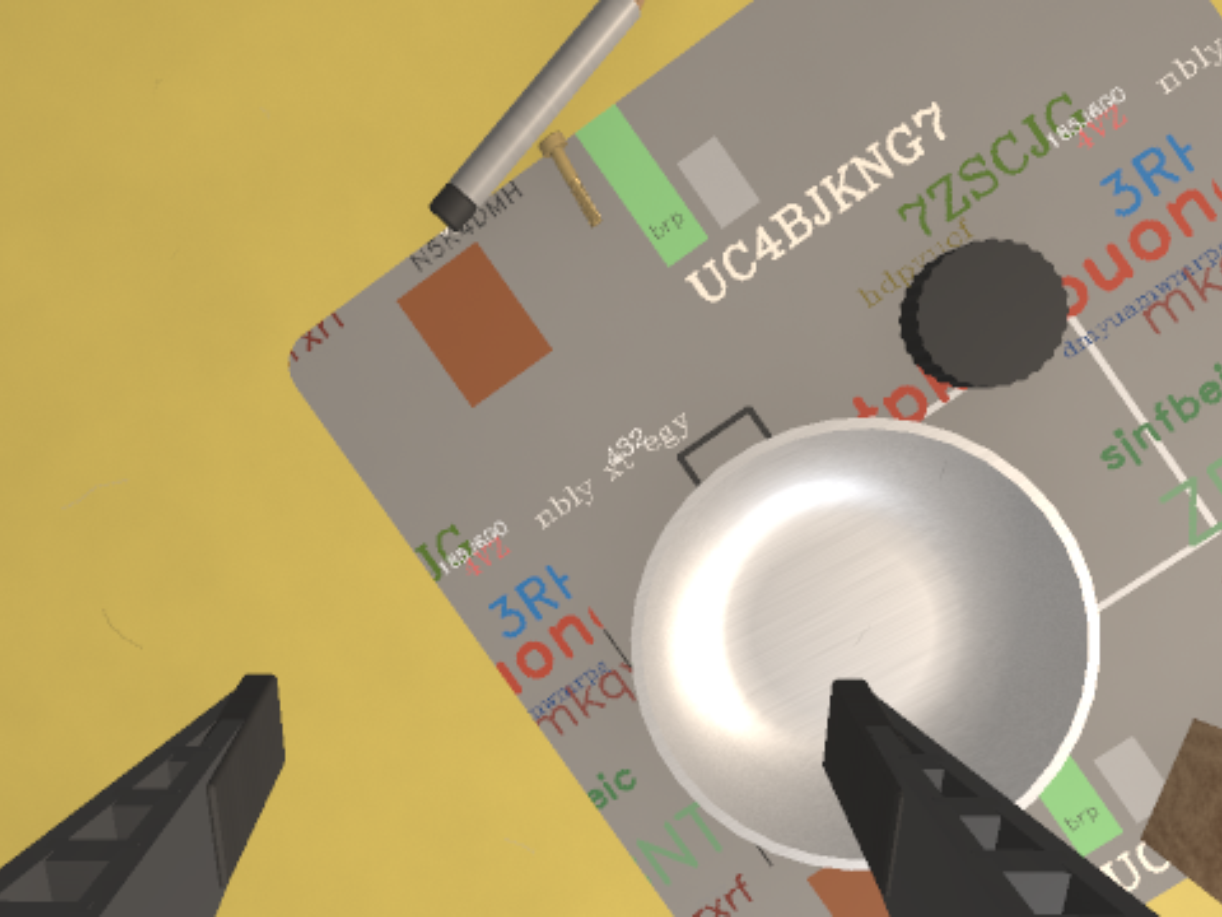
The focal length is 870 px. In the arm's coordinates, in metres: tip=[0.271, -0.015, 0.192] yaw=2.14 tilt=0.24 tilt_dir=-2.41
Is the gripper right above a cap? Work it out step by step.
Cap: pixel (983, 314)
Spot straight below the gripper: (570, 567)
Gap right in the image: about 0.110 m
Gap up in the image: about 0.072 m
Image right, in the arm's axes = (cos(yaw), sin(yaw)) = (cos(2.14), sin(2.14)) = (-0.539, 0.842)
Image up, in the arm's axes = (-sin(yaw), cos(yaw)) = (-0.842, -0.539)
Move = gap right * image right + gap up * image up = 0.110 * (-0.539, 0.842) + 0.072 * (-0.842, -0.539) = (-0.120, 0.054) m
Goal = tip + move = (0.271, -0.015) + (-0.120, 0.054) = (0.151, 0.039) m
Distance to move = sqrt((-0.120)^2 + 0.054^2) = 0.132 m
Lined up (within 0.02 m)? 0.132 >= 0.02, so no
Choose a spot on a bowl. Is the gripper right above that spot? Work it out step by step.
Bowl: pixel (869, 597)
Spot straight below the gripper: (570, 567)
Gap right in the image: about 0.085 m
Gap up in the image: about -0.007 m
Image right, in the arm's axes = (cos(yaw), sin(yaw)) = (cos(2.14), sin(2.14)) = (-0.539, 0.842)
Image up, in the arm's axes = (-sin(yaw), cos(yaw)) = (-0.842, -0.539)
Move = gap right * image right + gap up * image up = 0.085 * (-0.539, 0.842) + (-0.007) * (-0.842, -0.539) = (-0.040, 0.075) m
Goal = tip + move = (0.271, -0.015) + (-0.040, 0.075) = (0.231, 0.060) m
Distance to move = sqrt((-0.040)^2 + 0.075^2) = 0.085 m
Lined up (within 0.02 m)? 0.085 >= 0.02, so no
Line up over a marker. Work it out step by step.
Marker: pixel (533, 110)
Spot straight below the gripper: (570, 567)
Gap right in the image: about -0.010 m
Gap up in the image: about 0.127 m
Image right, in the arm's axes = (cos(yaw), sin(yaw)) = (cos(2.14), sin(2.14)) = (-0.539, 0.842)
Image up, in the arm's axes = (-sin(yaw), cos(yaw)) = (-0.842, -0.539)
Move = gap right * image right + gap up * image up = -0.010 * (-0.539, 0.842) + 0.127 * (-0.842, -0.539) = (-0.102, -0.077) m
Goal = tip + move = (0.271, -0.015) + (-0.102, -0.077) = (0.169, -0.092) m
Distance to move = sqrt((-0.102)^2 + (-0.077)^2) = 0.128 m
Lined up before moving (within 0.02 m)? 0.128 >= 0.02, so no
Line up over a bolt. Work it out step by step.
Bolt: pixel (568, 174)
Spot straight below the gripper: (570, 567)
Gap right in the image: about -0.001 m
Gap up in the image: about 0.111 m
Image right, in the arm's axes = (cos(yaw), sin(yaw)) = (cos(2.14), sin(2.14)) = (-0.539, 0.842)
Image up, in the arm's axes = (-sin(yaw), cos(yaw)) = (-0.842, -0.539)
Move = gap right * image right + gap up * image up = -0.001 * (-0.539, 0.842) + 0.111 * (-0.842, -0.539) = (-0.093, -0.061) m
Goal = tip + move = (0.271, -0.015) + (-0.093, -0.061) = (0.178, -0.076) m
Distance to move = sqrt((-0.093)^2 + (-0.061)^2) = 0.111 m
Lined up before moving (within 0.02 m)? 0.111 >= 0.02, so no
